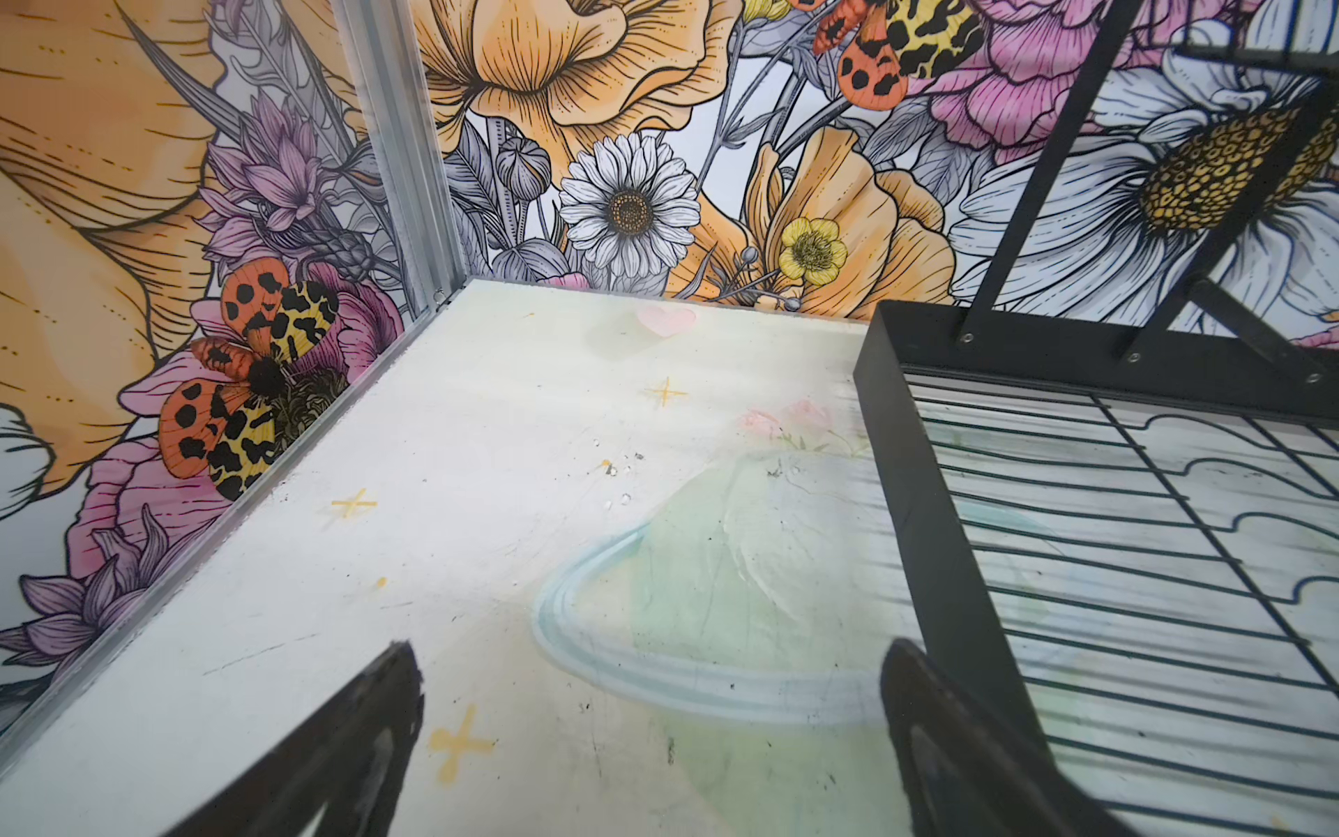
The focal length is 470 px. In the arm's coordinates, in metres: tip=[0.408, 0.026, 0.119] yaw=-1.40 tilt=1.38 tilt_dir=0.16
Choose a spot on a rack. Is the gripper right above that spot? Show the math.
Rack: at (935, 522)
Where the gripper would land: (637, 830)
Gap right in the image ≈ 0.118 m
Gap up in the image ≈ 0.078 m
Image right, in the arm's axes = (cos(yaw), sin(yaw)) = (cos(-1.40), sin(-1.40)) = (0.170, -0.985)
Image up, in the arm's axes = (-sin(yaw), cos(yaw)) = (0.985, 0.170)
Move = gap right × image right + gap up × image up = 0.118 × (0.170, -0.985) + 0.078 × (0.985, 0.170) = (0.097, -0.103) m
Goal = tip + move = (0.408, 0.026) + (0.097, -0.103) = (0.505, -0.077) m
Length of the move = √(0.097² + (-0.103)²) = 0.141 m
Lined up (within 0.02 m)? 0.141 ≥ 0.02, so no
